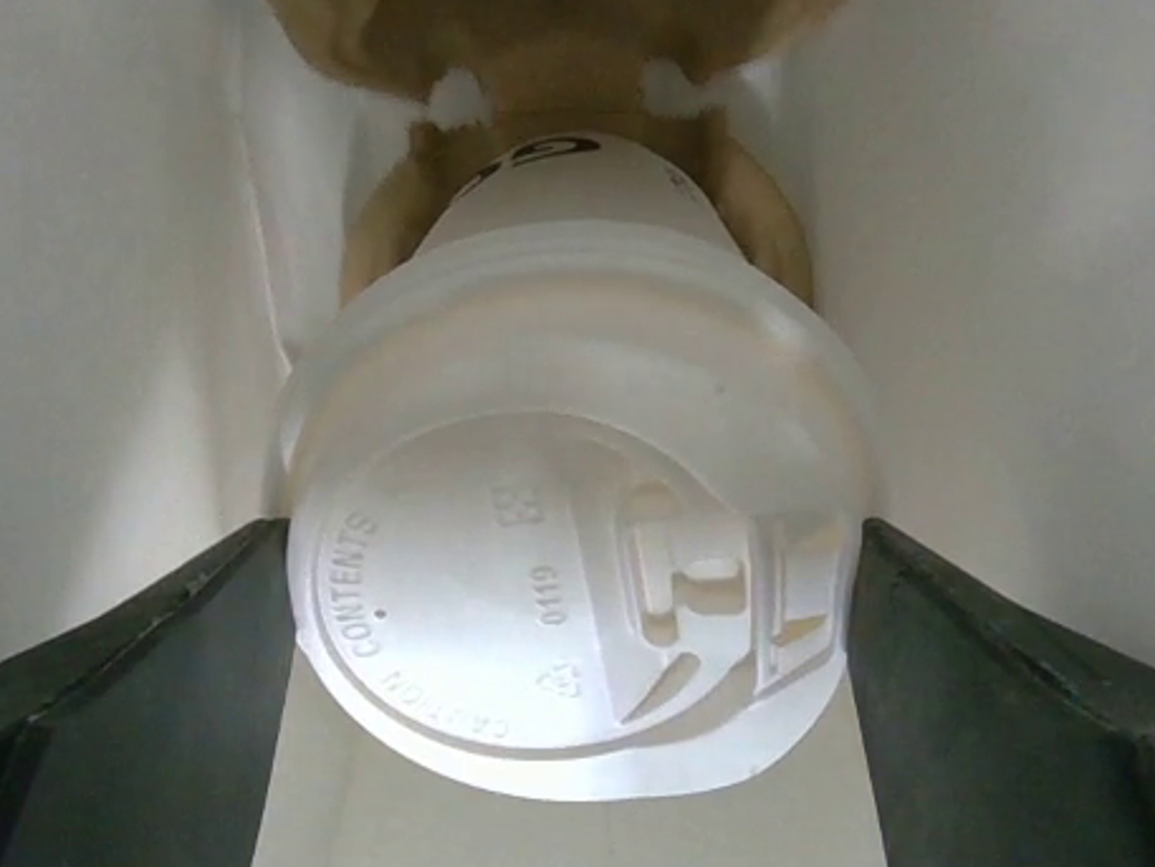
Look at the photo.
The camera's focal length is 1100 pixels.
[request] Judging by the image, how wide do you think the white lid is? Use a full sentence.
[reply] From the image, the width of the white lid is estimated at 3.1 inches.
